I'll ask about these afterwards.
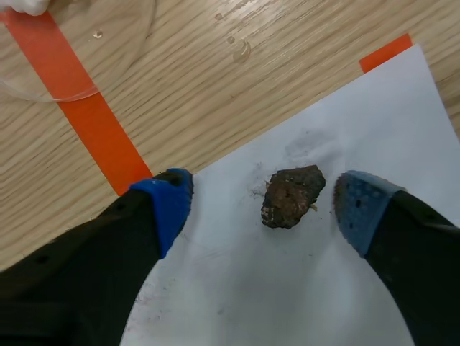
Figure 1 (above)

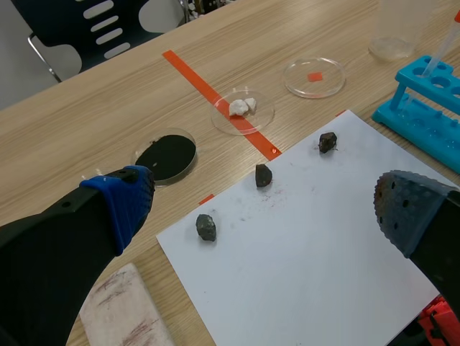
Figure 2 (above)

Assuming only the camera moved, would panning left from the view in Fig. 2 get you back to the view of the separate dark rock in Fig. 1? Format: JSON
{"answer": "yes"}
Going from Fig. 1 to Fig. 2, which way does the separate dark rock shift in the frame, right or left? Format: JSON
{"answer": "left"}
